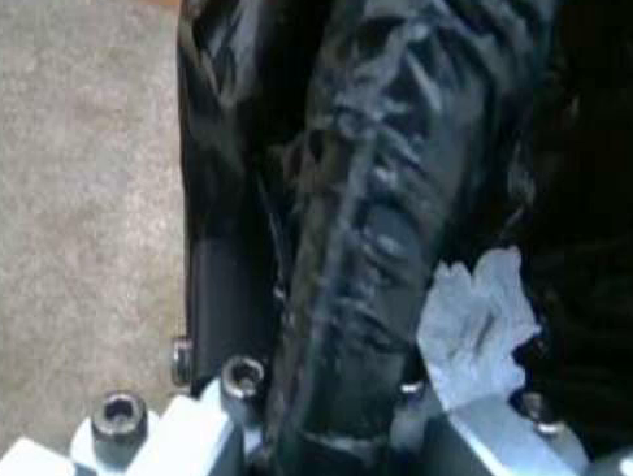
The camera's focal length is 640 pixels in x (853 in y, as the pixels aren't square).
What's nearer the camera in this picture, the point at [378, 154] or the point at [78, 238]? the point at [378, 154]
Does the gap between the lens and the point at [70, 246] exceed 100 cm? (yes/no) no
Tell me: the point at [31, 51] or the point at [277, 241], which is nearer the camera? the point at [277, 241]
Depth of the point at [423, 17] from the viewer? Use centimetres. roughly 9.5 cm
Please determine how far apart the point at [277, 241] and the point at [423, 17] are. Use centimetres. roughly 5.4 cm
